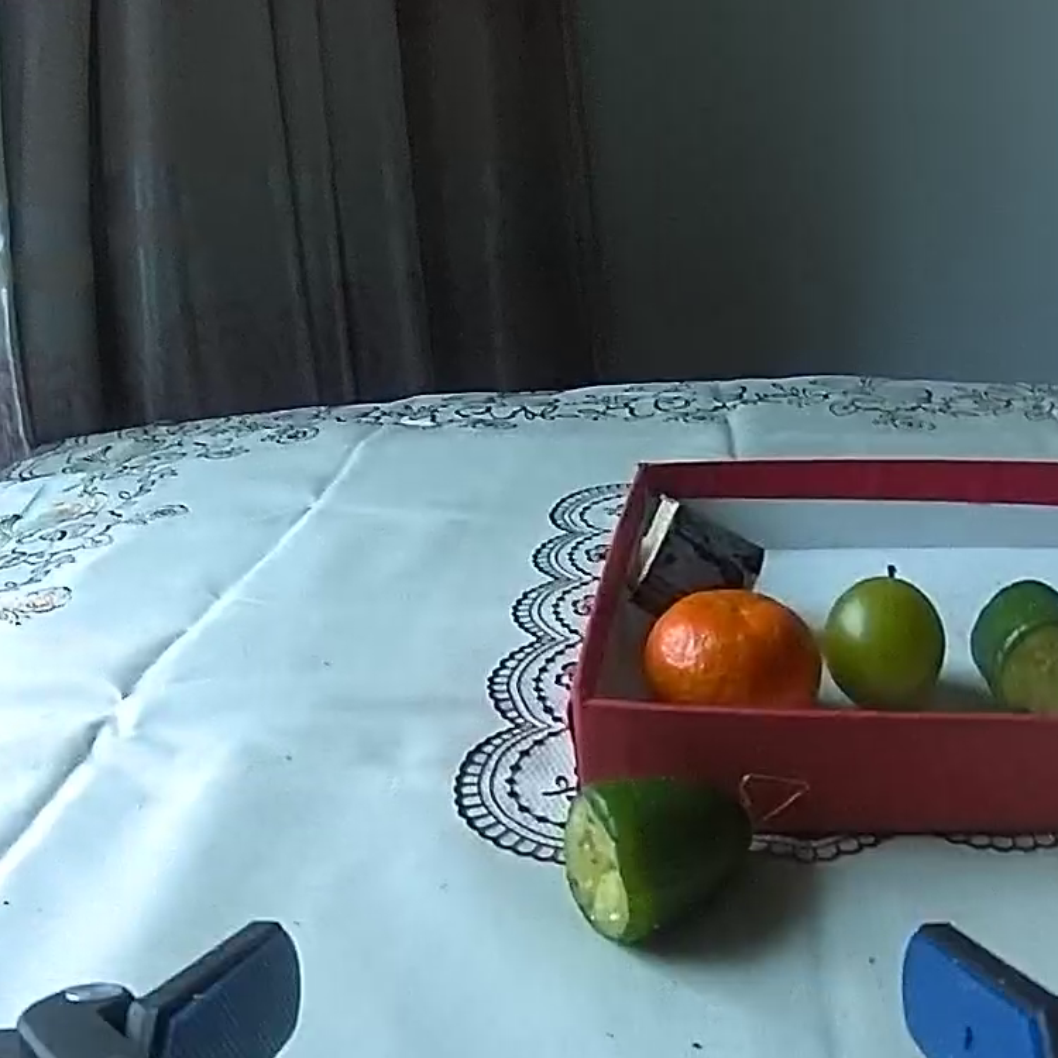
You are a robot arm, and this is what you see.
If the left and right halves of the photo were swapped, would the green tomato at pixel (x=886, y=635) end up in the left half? yes
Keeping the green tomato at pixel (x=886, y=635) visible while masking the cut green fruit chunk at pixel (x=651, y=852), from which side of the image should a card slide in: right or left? left
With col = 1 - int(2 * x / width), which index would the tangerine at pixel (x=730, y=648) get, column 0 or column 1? column 0
